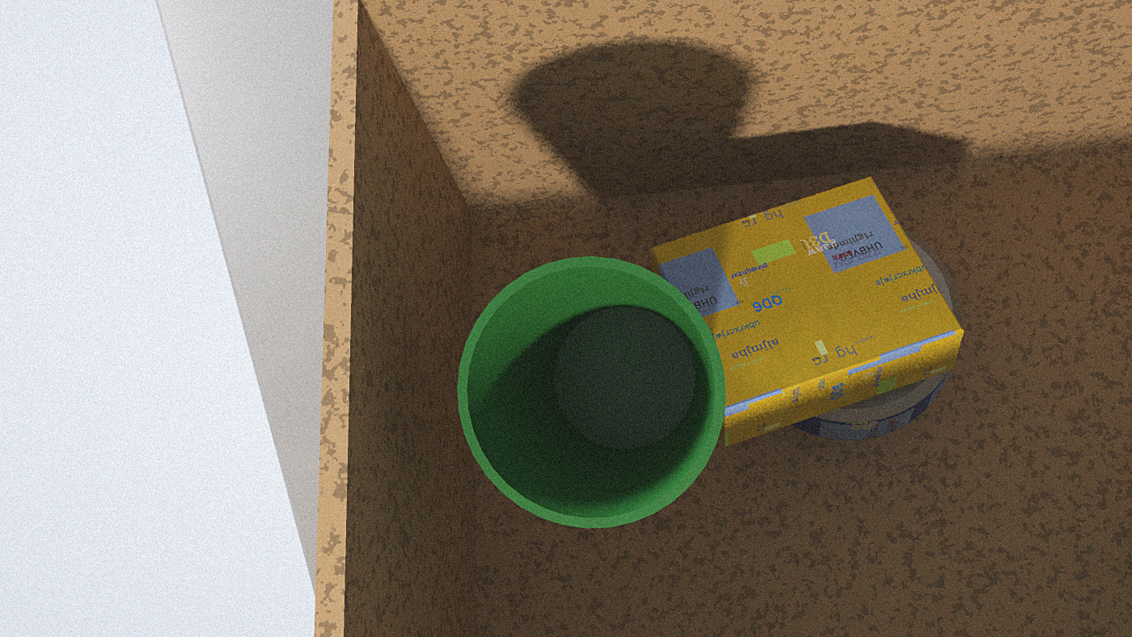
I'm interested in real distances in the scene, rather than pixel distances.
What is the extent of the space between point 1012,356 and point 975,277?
36 millimetres

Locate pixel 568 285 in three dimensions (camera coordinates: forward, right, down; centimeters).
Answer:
(39.6, 0.1, -1.0)

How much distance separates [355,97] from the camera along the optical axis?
40.1 centimetres

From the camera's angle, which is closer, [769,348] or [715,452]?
[769,348]

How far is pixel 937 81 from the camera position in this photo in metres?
0.479

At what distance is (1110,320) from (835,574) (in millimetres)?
151

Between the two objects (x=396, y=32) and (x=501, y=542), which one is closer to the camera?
(x=396, y=32)

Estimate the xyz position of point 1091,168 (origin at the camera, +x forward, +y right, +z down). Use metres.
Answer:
(0.532, 0.219, -0.062)

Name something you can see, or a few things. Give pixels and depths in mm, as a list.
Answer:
- cup (591, 392): 447 mm

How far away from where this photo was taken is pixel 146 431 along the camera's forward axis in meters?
1.343

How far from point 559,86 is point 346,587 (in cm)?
20.9

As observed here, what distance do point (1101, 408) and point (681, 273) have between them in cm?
17.8

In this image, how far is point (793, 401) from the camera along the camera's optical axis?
0.443m

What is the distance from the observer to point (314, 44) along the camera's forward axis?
24.26 inches

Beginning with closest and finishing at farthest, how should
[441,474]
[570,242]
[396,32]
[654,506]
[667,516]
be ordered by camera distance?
[654,506], [396,32], [441,474], [667,516], [570,242]

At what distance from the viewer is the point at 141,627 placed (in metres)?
1.271

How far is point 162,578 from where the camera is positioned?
1285mm

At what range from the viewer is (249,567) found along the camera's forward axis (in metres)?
1.275
